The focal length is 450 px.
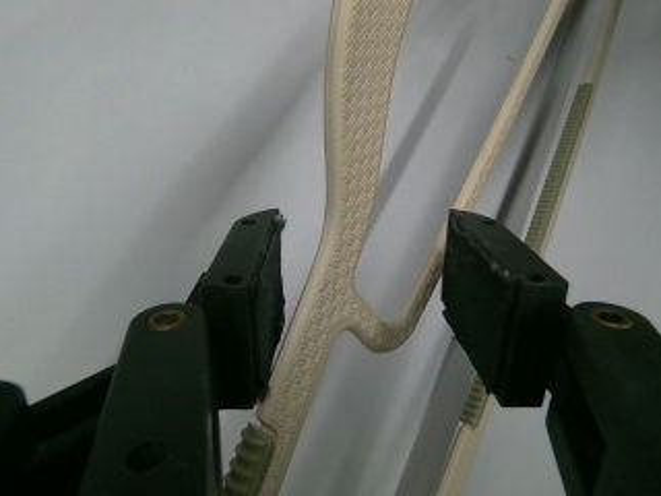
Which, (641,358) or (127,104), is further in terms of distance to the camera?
(127,104)

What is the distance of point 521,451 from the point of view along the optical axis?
0.147m

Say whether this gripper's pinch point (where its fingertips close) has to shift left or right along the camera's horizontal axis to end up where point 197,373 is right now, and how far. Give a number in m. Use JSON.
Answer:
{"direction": "left", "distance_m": 0.024}

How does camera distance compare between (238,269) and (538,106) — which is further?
(538,106)

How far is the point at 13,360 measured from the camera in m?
0.131

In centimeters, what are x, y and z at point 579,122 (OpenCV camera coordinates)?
(11.7, -5.9, 20.7)

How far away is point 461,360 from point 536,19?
0.186 m

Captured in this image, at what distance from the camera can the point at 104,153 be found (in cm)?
16.0

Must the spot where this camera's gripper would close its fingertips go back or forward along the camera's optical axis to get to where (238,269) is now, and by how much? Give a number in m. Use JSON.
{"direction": "back", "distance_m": 0.028}

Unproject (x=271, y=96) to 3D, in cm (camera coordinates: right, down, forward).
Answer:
(-2.4, -6.1, 18.2)

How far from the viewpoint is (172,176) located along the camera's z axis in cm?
16.1

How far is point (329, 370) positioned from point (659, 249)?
0.503 ft

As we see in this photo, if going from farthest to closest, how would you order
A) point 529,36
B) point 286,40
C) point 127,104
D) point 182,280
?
point 529,36 > point 286,40 > point 127,104 > point 182,280

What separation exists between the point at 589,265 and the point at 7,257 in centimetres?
21.0

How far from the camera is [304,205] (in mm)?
166

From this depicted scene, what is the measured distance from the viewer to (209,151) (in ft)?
0.549

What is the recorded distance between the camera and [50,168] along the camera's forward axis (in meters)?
0.154

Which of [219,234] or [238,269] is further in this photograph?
[219,234]

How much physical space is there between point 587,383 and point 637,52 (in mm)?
247

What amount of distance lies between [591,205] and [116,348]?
192 millimetres

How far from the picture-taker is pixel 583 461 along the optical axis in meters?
0.065

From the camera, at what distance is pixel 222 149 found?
6.63 inches

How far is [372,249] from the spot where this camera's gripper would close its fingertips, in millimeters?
58

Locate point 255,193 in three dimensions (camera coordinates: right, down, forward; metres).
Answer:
(-0.027, -0.020, 0.164)

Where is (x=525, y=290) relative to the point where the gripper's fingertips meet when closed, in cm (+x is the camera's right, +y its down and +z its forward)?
(2.7, 1.2, -3.2)

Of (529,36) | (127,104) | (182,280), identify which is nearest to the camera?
(182,280)

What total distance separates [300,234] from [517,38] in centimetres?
15.7
